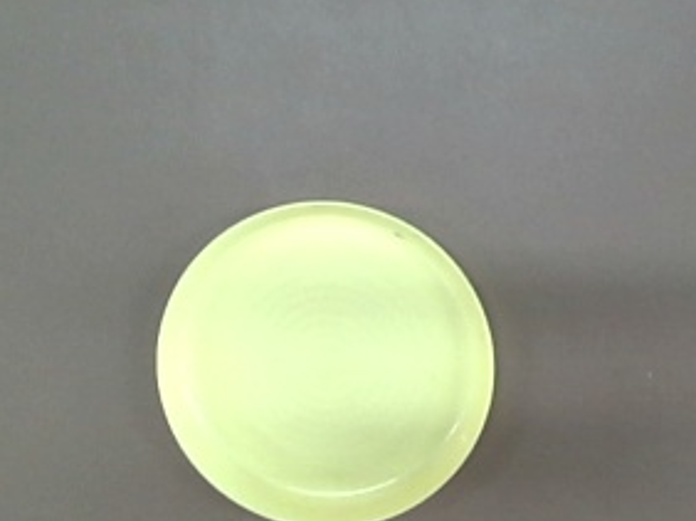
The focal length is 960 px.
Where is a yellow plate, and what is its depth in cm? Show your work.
Location: (322, 344)
Edge pixels: (159, 365), (492, 365)
Span in pixels = 492 − 159 = 333 px
True span ≈ 18.5 cm
Distance = focal length × true span ÷ span in pixels = 960 × 18.5 ÷ 333 = 53.3 cm
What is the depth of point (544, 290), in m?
0.537
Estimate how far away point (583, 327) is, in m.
0.540
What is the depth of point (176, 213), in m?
0.532
